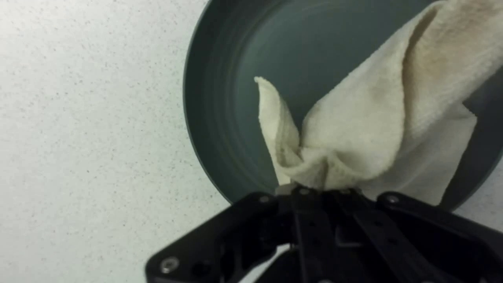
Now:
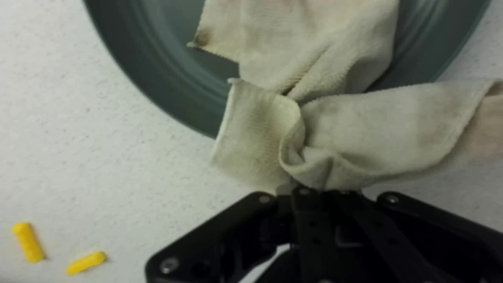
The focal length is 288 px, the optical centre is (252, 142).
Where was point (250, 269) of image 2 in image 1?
on the gripper
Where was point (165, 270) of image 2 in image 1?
on the gripper
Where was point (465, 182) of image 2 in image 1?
out of view
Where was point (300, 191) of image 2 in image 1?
on the gripper
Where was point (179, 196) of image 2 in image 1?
out of view
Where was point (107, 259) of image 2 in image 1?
out of view
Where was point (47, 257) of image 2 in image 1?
out of view
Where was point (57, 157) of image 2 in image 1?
hidden
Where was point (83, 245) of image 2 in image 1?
out of view
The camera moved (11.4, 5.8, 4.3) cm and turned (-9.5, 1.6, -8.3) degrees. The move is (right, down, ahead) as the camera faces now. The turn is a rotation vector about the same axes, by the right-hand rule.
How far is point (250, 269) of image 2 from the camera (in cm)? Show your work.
Same point in image 1: it moves with the camera, so can't triangulate
Depth by eye ≈ 11.5 cm
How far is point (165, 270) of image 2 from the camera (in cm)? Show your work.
Same point in image 1: it moves with the camera, so can't triangulate
Depth by eye ≈ 8.3 cm
